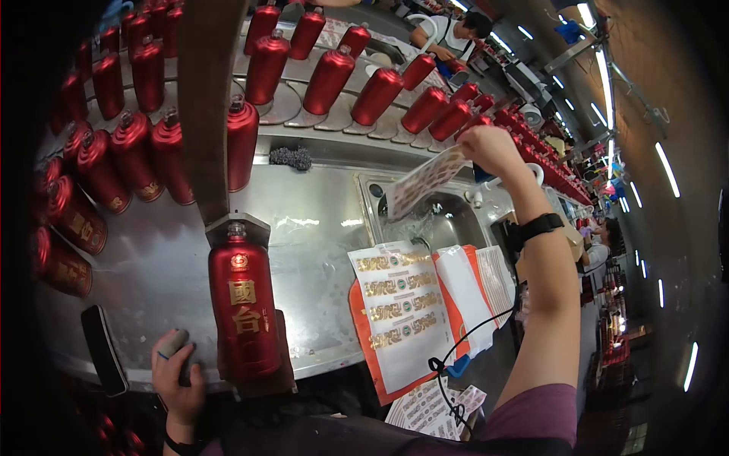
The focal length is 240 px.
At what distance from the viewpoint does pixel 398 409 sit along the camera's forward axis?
0.61 m

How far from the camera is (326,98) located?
48.7 cm

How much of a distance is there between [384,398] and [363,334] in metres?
0.14

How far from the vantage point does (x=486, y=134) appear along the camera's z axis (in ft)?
1.09

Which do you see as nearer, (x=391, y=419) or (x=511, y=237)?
(x=511, y=237)

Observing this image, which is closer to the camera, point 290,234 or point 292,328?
point 292,328

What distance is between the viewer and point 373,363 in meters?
0.38

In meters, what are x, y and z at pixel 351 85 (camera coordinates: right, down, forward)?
(-0.103, -0.475, 0.654)

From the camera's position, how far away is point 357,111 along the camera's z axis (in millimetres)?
558

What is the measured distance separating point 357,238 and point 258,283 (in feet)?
0.88

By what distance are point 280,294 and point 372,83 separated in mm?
506

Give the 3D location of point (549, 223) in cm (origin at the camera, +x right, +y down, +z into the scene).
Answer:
(23.3, -1.0, 26.8)

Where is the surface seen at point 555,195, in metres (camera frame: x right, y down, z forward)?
(1.224, -0.249, 1.322)

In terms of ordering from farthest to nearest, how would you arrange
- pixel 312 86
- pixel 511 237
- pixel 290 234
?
1. pixel 312 86
2. pixel 290 234
3. pixel 511 237

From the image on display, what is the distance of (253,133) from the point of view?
0.30 metres

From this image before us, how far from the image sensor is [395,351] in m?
0.41

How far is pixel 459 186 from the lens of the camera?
775 millimetres

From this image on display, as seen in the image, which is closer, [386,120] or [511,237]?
[511,237]

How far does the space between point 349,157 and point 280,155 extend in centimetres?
18.5

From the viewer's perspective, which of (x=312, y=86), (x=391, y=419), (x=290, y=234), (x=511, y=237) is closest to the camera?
(x=511, y=237)

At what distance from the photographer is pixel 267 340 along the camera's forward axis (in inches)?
9.23

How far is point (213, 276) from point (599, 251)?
2641 millimetres

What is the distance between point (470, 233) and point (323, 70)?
667mm
